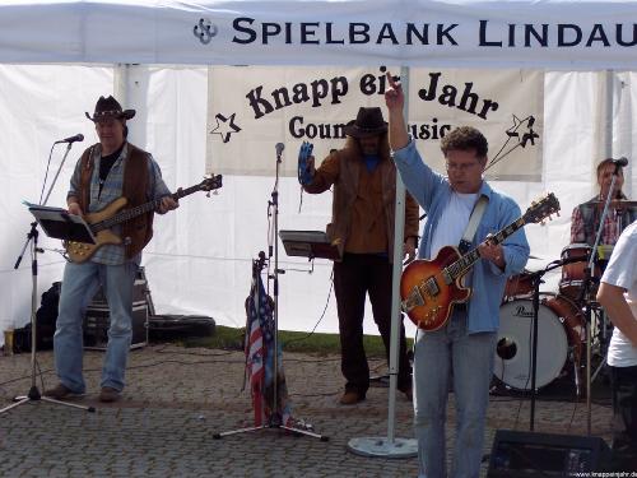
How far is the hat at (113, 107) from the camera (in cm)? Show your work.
Edge pixels: (85, 113), (136, 111)
Actual size ≈ 30.9 cm
Size in pixels = √((136 − 85)² + (113 − 111)²) = 51 px
Focal length ≈ 2160 px
Distance from the camera = focal length × actual size / size in pixels = 2160 × 30.9 / 51 = 1308.7 cm
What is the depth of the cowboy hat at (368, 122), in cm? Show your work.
Edge pixels: (344, 126), (387, 126)
Actual size ≈ 25.9 cm
Size in pixels = 387 − 344 = 43 px
Distance from the camera = focal length × actual size / size in pixels = 2160 × 25.9 / 43 = 1301.0 cm
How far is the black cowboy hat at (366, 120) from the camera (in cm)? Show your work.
Edge pixels: (344, 126), (387, 126)
Actual size ≈ 25.8 cm
Size in pixels = 387 − 344 = 43 px
Distance from the camera = focal length × actual size / size in pixels = 2160 × 25.8 / 43 = 1296.0 cm
